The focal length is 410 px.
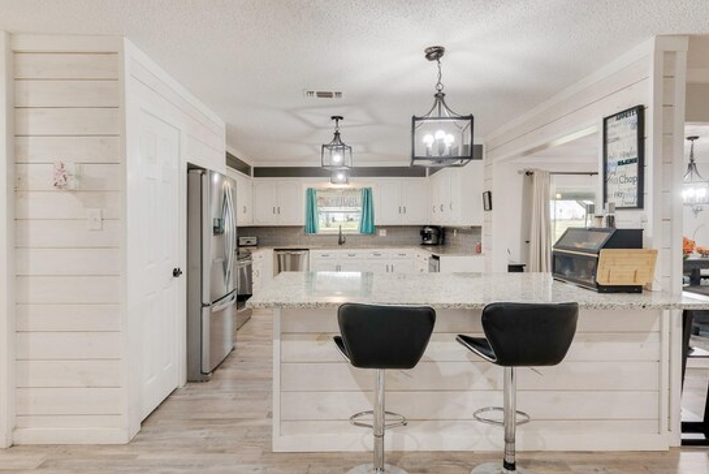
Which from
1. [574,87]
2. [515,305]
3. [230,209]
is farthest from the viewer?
[230,209]

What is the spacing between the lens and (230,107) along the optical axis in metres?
3.73

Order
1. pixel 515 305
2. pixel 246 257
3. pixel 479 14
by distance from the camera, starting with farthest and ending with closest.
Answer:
pixel 246 257, pixel 479 14, pixel 515 305

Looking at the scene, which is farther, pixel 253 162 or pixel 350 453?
pixel 253 162

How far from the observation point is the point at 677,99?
2431 mm

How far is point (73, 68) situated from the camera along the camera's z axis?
237 cm

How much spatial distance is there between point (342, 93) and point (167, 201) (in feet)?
5.26

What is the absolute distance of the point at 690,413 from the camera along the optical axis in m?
2.82

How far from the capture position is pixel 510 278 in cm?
292

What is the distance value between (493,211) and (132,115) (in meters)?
3.91

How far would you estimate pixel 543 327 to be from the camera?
1790 millimetres

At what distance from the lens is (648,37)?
2.37 metres

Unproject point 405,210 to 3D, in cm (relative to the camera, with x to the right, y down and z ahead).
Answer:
(86, -46, 708)

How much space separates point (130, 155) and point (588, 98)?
10.4 feet

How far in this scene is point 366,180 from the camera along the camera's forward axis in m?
6.98

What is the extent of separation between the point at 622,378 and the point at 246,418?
2337 millimetres

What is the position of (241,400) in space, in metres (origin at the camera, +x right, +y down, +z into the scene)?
(-0.83, 1.19, 3.04)

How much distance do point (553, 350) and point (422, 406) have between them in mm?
909

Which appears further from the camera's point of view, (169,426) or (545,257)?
(545,257)

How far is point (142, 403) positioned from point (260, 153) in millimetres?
4201

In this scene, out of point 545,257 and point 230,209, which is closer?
point 230,209

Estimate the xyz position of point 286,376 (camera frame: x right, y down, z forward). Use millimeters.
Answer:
(-386, 793, 2366)

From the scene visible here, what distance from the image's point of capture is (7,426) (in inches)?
93.7
